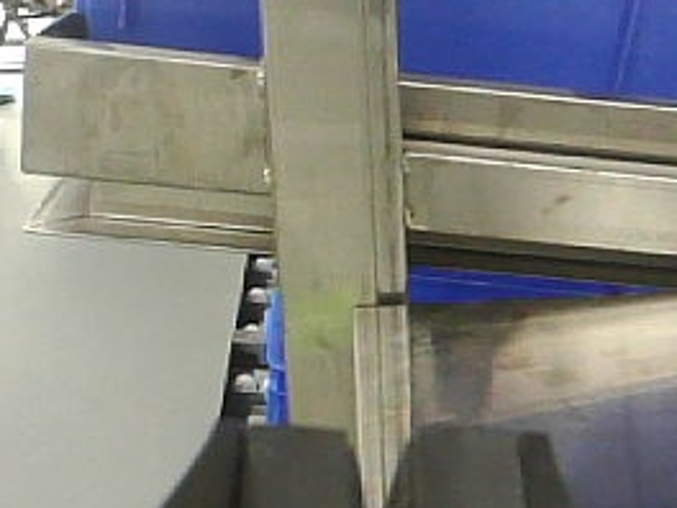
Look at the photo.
I need to know: is pixel (273, 463) over 5 cm from the camera? Format: JSON
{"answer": true}
What's the range from the camera to pixel (568, 268), in centimeters? Round it. Format: JSON
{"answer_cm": 62}
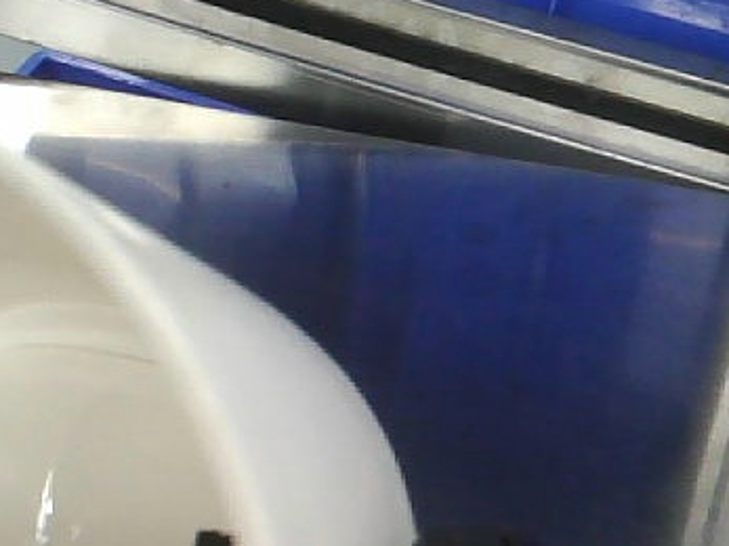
I need to know: is pixel (578, 68) over 20 cm from the camera? Format: JSON
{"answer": true}
What's the range from the camera to pixel (337, 303), in centimeters? Round it. Format: JSON
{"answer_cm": 43}
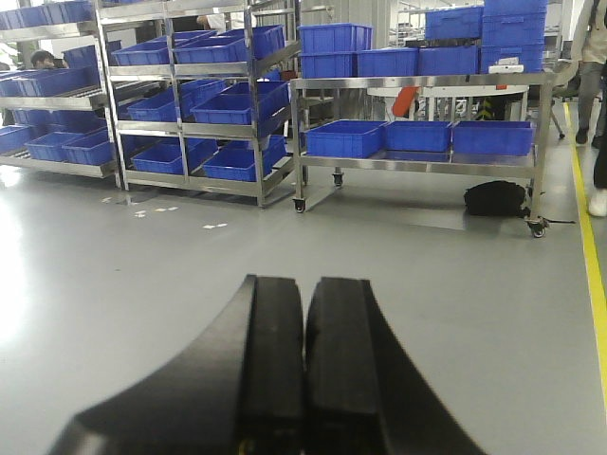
I need to know: is pixel (77, 154) over 600 cm from the camera? Format: JSON
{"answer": false}
What's the range from the camera to pixel (117, 130), in centimeters? Round it. Format: JSON
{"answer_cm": 346}
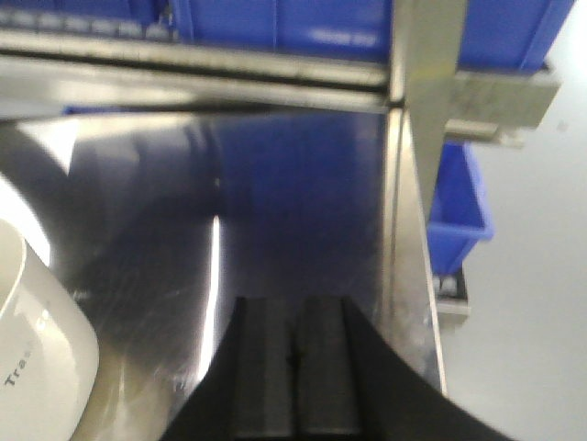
I need to know: is the smaller blue crate at (459, 211) over 60 cm from the camera? Format: JSON
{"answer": true}
What's the range from the camera to pixel (316, 140), in centimeters? Round it. Format: JSON
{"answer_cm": 47}
